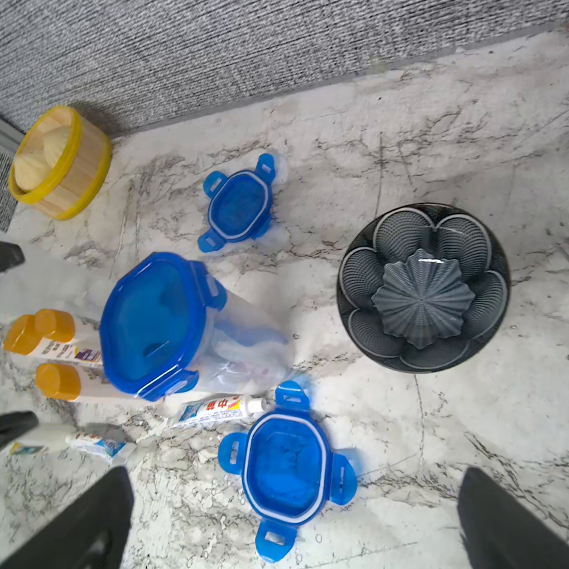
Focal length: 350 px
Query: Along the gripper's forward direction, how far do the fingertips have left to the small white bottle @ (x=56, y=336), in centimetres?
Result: 20.0 cm
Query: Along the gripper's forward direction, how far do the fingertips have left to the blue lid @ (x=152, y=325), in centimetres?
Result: 13.1 cm
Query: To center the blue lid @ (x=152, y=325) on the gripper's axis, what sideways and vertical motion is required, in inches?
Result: left by 3.8 in, down by 1.2 in
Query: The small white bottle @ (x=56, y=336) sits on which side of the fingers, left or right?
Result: left
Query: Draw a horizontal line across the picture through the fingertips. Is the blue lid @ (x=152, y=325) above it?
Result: yes
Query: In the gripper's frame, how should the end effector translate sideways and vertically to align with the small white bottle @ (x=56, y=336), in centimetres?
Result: left by 22.0 cm, down by 8.5 cm
